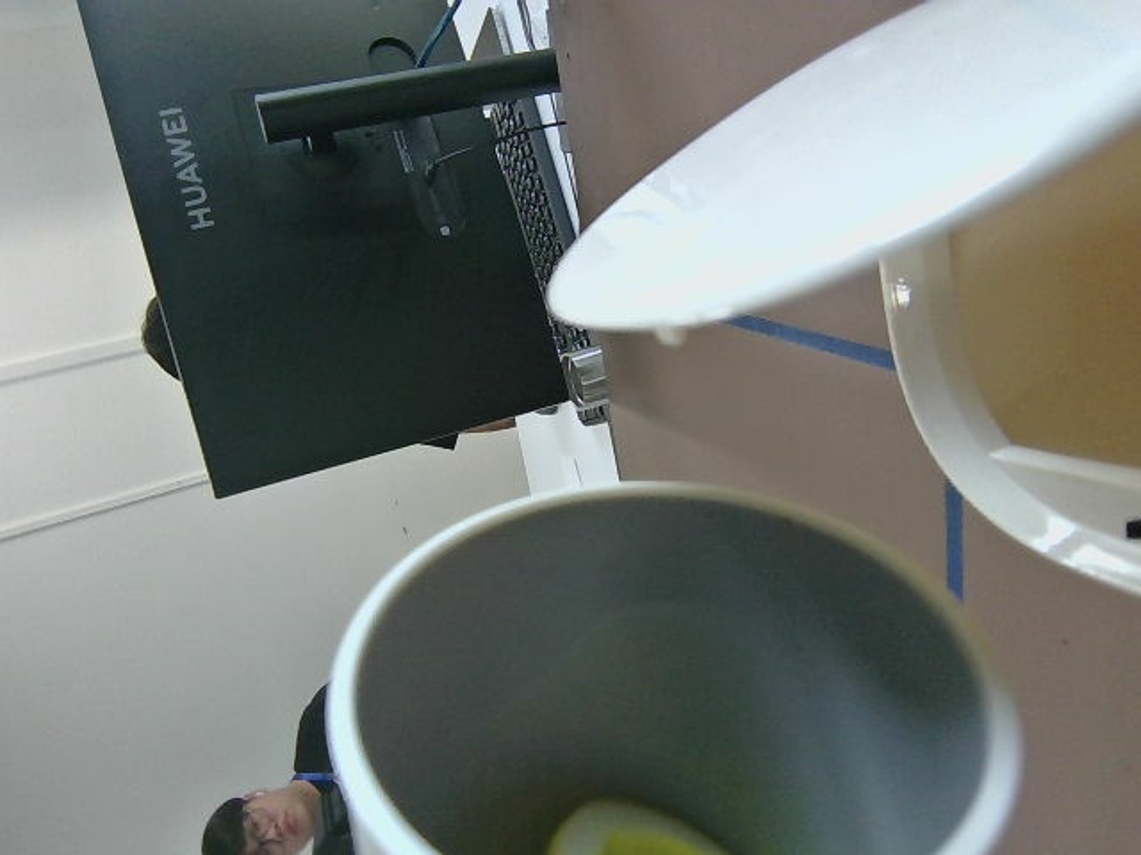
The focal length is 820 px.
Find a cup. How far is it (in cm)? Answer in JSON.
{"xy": [715, 658], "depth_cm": 15.4}
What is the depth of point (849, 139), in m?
0.11
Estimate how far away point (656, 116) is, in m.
0.55
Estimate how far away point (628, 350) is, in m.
0.70
